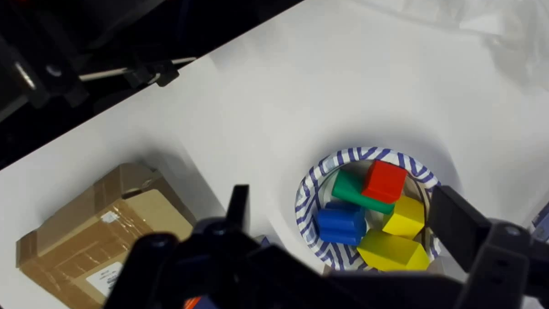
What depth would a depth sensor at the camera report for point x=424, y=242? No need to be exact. about 33 cm
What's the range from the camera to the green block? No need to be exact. about 33 cm
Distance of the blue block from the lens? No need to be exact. about 34 cm
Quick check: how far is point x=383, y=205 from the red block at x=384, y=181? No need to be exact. about 3 cm
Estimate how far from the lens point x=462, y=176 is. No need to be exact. about 33 cm
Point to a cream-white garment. can't see any cream-white garment
